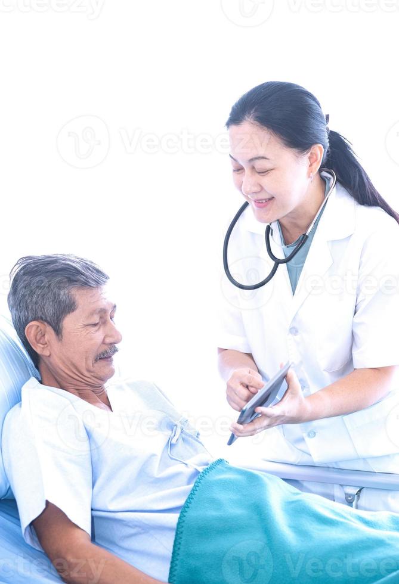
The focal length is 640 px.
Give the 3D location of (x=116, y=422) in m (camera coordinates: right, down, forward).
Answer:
(-0.20, 0.32, 1.55)

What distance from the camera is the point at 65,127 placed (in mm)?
2287

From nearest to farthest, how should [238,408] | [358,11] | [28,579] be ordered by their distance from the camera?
[28,579] → [238,408] → [358,11]

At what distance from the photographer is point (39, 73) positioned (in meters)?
2.29

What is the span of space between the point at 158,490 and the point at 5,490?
34 cm

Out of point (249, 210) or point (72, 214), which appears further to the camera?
point (72, 214)

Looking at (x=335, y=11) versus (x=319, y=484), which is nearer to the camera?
(x=319, y=484)

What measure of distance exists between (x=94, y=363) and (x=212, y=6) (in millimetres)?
1329

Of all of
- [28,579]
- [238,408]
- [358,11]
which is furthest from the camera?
[358,11]

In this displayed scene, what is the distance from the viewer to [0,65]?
2.29 metres

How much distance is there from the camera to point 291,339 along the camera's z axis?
1648mm

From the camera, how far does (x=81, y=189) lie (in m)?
2.36

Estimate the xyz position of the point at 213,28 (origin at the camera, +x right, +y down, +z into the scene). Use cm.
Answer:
(5, -90, 219)

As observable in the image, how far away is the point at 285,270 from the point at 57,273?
585mm

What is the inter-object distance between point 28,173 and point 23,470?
1.34 metres

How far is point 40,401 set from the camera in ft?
4.78

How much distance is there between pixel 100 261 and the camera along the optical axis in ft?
7.80

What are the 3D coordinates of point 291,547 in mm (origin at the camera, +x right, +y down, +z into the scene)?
(180, 498, 1246)

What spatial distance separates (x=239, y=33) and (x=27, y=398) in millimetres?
1428

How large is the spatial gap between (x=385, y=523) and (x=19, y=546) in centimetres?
78

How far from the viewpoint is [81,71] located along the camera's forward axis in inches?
89.4

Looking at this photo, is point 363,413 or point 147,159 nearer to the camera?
point 363,413

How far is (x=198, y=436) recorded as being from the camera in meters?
1.68
